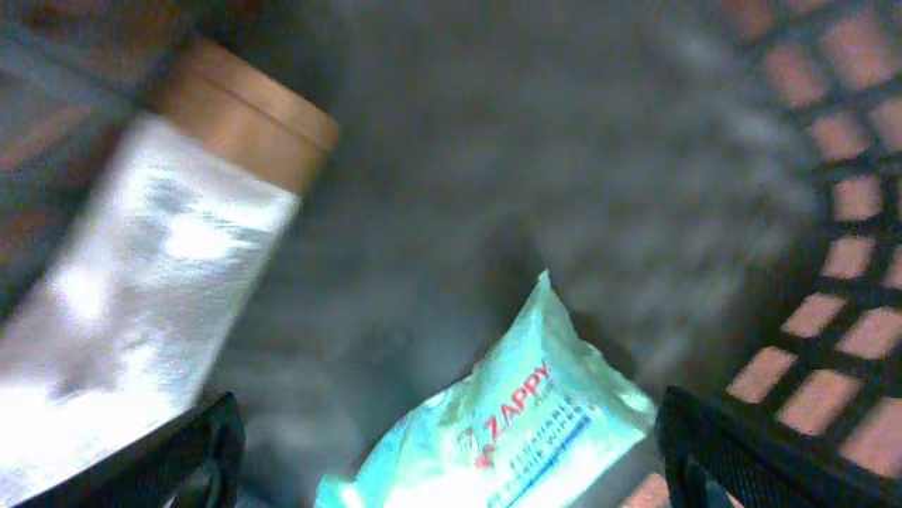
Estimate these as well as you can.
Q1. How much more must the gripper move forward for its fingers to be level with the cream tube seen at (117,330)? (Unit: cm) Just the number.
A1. 3.7

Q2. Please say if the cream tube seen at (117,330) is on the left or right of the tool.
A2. left

